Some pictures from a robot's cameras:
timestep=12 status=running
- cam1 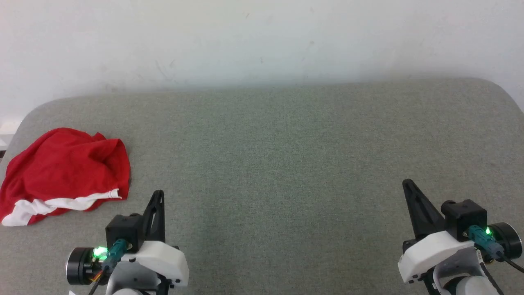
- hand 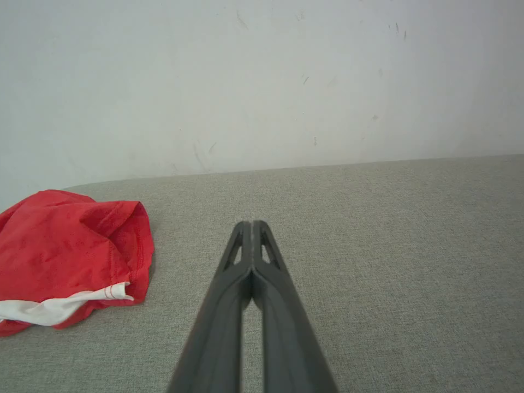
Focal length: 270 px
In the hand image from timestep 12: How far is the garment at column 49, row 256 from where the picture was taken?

10.5 inches

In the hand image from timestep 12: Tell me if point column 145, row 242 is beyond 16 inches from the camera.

no

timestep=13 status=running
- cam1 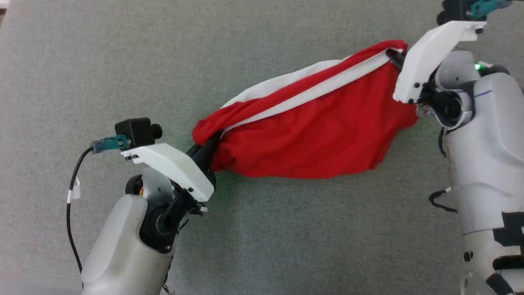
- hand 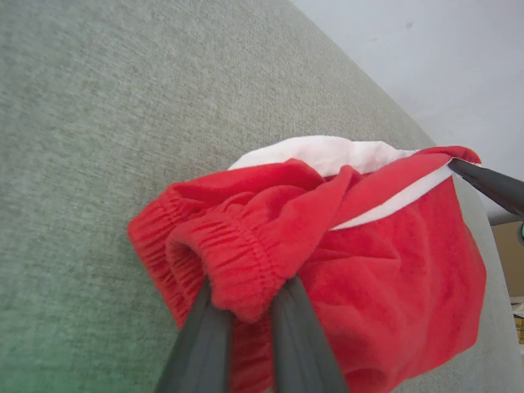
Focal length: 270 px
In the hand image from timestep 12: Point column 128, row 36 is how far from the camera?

18.0 inches

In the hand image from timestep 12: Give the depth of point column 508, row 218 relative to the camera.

12.5 inches

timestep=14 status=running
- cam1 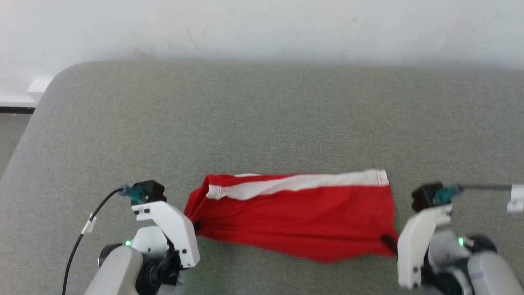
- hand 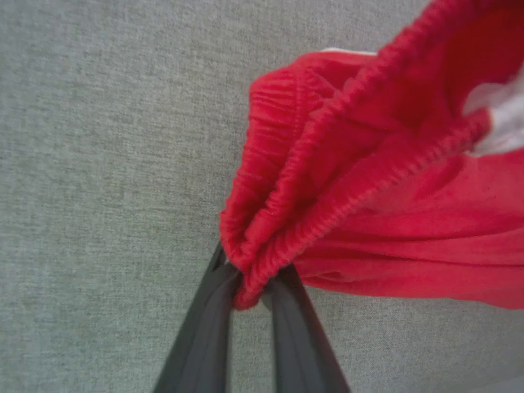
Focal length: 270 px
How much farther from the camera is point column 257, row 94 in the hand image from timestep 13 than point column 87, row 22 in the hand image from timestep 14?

1.8 inches

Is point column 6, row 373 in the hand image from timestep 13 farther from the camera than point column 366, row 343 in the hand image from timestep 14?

no

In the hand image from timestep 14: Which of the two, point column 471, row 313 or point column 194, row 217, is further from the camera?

point column 471, row 313

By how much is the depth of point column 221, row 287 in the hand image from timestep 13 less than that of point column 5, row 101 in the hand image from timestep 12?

17.3 inches

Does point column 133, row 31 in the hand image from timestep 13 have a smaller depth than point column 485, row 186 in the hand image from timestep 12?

yes

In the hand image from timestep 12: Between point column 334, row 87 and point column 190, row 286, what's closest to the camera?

point column 190, row 286

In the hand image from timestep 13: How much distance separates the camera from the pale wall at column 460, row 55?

16.9 inches

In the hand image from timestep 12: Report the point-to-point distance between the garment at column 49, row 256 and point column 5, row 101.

18.0 inches

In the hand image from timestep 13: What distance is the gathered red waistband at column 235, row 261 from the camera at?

2.9 inches

